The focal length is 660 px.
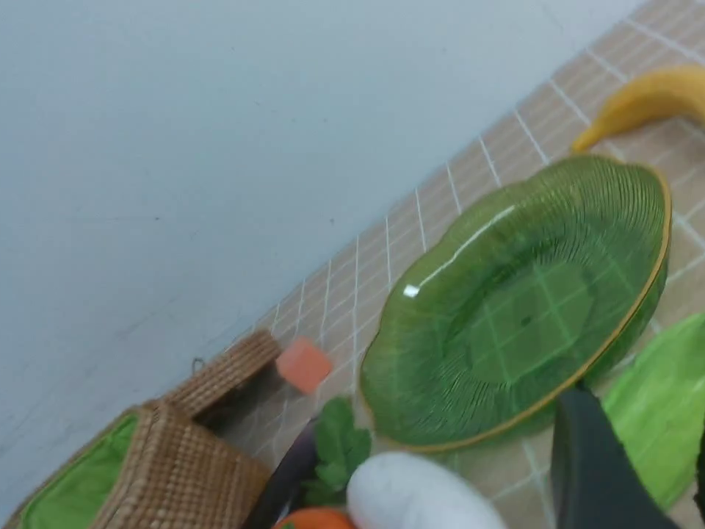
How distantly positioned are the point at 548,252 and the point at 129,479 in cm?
32.8

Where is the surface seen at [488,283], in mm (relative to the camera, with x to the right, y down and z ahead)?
(107, 15, 517)

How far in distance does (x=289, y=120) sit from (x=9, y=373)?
52.0cm

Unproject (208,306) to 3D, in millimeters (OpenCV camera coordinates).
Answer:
(-189, 56, 891)

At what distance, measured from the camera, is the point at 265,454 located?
605mm

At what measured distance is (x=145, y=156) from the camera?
30.64 inches

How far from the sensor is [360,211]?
2.709 ft

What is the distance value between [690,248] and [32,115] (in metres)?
0.670

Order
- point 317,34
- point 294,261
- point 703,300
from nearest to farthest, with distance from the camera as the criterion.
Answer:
point 703,300 → point 317,34 → point 294,261

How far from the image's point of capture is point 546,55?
737mm

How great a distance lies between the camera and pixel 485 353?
46.3 centimetres

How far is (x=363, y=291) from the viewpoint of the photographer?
0.696 meters

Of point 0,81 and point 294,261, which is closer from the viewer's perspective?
point 0,81

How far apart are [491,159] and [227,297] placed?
398 mm

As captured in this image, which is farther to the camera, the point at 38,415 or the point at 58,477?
the point at 38,415

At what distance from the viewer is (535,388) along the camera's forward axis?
0.397 meters

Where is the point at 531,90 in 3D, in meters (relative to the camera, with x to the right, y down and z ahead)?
(0.203, -0.197, 0.750)

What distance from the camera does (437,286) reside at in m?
0.530

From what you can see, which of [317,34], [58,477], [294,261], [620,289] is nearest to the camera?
[620,289]

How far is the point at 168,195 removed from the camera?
806 millimetres

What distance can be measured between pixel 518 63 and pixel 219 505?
0.550 m

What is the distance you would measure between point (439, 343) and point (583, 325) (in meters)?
0.130

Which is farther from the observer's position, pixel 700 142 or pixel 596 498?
pixel 700 142
